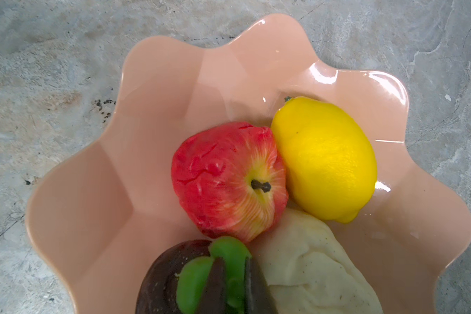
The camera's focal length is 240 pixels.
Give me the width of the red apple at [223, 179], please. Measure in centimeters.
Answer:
6.4 cm.
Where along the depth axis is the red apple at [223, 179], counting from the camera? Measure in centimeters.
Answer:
12.1 cm.
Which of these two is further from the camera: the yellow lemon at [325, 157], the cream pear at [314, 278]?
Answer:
The yellow lemon.
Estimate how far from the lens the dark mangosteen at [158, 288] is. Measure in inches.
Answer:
4.1 in.
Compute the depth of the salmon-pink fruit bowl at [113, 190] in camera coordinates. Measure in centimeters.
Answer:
14.1 cm.
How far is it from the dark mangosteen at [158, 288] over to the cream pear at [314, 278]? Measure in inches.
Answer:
3.1 in.
